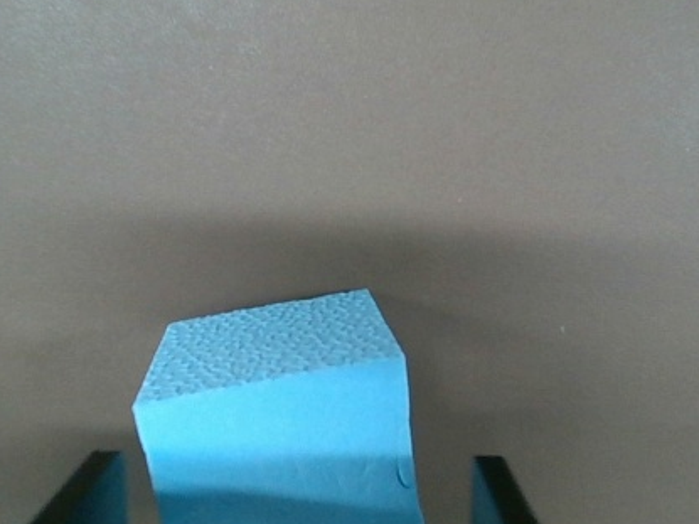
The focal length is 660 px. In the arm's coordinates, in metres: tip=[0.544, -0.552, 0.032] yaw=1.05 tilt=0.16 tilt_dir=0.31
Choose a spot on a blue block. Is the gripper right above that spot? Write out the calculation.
Blue block: pixel (283, 472)
Spot straight below the gripper: (299, 473)
Gap right in the image: about -0.005 m
Gap up in the image: about 0.015 m
Image right, in the arm's axes = (cos(yaw), sin(yaw)) = (cos(1.05), sin(1.05)) = (0.498, 0.867)
Image up, in the arm's axes = (-sin(yaw), cos(yaw)) = (-0.867, 0.498)
Move = gap right * image right + gap up * image up = -0.005 * (0.498, 0.867) + 0.015 * (-0.867, 0.498) = (-0.015, 0.003) m
Goal = tip + move = (0.544, -0.552) + (-0.015, 0.003) = (0.529, -0.549) m
Distance to move = sqrt((-0.015)^2 + 0.003^2) = 0.015 m
Lined up (within 0.02 m)? 0.015 < 0.02, so yes
